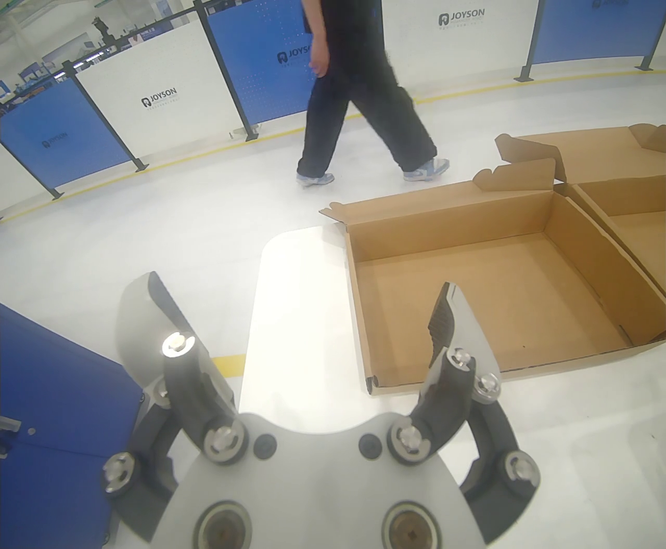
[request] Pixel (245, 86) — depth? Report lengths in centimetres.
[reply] About 262.1 cm.
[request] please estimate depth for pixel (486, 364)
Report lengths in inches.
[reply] The depth is 3.4 in.
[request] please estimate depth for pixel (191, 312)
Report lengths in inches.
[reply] I'd estimate 56.3 in.
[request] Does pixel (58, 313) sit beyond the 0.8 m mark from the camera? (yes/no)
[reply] yes
